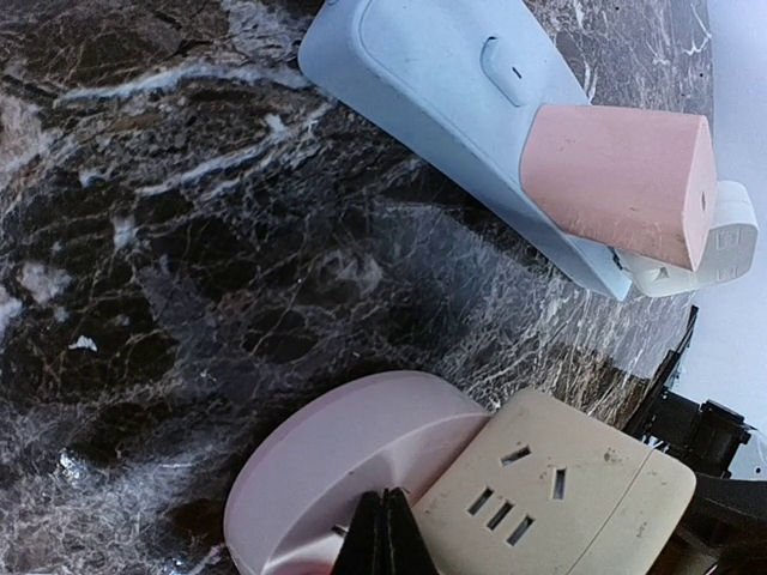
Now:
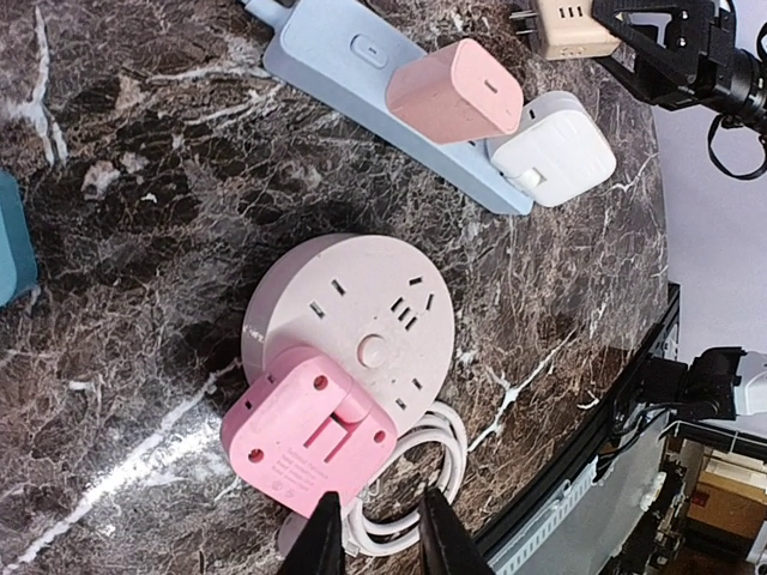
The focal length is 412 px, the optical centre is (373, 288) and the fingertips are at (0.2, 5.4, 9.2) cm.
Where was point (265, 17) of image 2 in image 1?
out of view
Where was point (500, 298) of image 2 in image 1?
[558, 379]
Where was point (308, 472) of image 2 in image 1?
out of view
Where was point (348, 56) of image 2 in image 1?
[474, 79]
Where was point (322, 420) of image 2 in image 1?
out of view
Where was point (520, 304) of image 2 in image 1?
[574, 378]
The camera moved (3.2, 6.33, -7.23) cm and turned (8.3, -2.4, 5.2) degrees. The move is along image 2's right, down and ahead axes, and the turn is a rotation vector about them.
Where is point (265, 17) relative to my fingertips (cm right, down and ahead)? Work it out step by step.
Match in image 1: out of view, so can't triangulate
Depth by eye: about 14.3 cm
Right of the camera: about -4.5 cm
Down from the camera: about -11.4 cm
From the fingertips = (right, down, depth) - fingertips = (-4.5, -11.4, 14.3) - (0.2, 5.4, 9.2) = (-4.7, -16.8, 5.1) cm
Between the fingers? no
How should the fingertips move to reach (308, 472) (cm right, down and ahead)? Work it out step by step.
Match in image 1: out of view, so can't triangulate
Depth by eye: about 14.6 cm
Right of the camera: about -2.5 cm
Down from the camera: about 7.1 cm
From the fingertips = (right, down, depth) - fingertips = (-2.5, 7.1, 14.6) - (0.2, 5.4, 9.2) = (-2.7, 1.7, 5.4) cm
Between the fingers? no
